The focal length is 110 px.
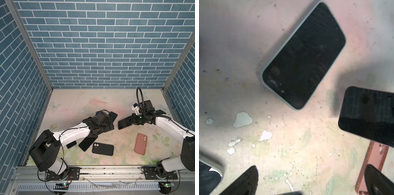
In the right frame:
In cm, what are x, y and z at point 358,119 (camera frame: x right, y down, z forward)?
(9.1, 3.1, 14.8)

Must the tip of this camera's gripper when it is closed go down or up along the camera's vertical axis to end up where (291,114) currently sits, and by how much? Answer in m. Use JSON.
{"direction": "up", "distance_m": 0.034}

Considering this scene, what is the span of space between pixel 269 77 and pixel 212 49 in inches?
2.39

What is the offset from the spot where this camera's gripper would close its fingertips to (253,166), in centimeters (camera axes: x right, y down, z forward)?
(-5.0, 0.1, 1.3)

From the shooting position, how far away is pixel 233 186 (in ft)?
0.236

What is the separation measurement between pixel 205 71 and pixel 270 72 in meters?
0.064

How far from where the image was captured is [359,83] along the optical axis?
0.731 ft

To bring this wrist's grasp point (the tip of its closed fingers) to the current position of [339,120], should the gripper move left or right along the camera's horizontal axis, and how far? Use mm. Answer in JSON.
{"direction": "right", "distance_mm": 57}

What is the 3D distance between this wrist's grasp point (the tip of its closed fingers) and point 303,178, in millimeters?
116

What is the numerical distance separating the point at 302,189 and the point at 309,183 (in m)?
0.016

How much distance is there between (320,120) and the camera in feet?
0.616

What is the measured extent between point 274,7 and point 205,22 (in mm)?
78

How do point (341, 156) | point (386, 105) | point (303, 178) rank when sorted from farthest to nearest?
1. point (341, 156)
2. point (303, 178)
3. point (386, 105)

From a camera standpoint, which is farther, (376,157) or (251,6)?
(376,157)

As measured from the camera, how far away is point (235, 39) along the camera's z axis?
0.140 m

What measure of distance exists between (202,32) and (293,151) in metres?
0.173

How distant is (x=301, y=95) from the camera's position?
0.532ft

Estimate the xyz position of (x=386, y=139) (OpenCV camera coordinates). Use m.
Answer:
(0.119, 0.052, 0.126)

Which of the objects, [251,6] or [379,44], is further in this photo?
[379,44]

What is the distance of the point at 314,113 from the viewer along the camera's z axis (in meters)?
0.182

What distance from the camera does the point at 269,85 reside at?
14.5cm

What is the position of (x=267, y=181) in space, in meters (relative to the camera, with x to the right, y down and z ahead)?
(-0.042, 0.114, 0.157)

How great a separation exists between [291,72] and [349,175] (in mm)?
246

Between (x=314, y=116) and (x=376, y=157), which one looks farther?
(x=376, y=157)

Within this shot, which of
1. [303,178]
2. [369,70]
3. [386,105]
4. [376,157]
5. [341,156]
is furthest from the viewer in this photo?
[376,157]

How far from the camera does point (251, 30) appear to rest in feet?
0.479

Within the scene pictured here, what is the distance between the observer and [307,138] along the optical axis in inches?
7.08
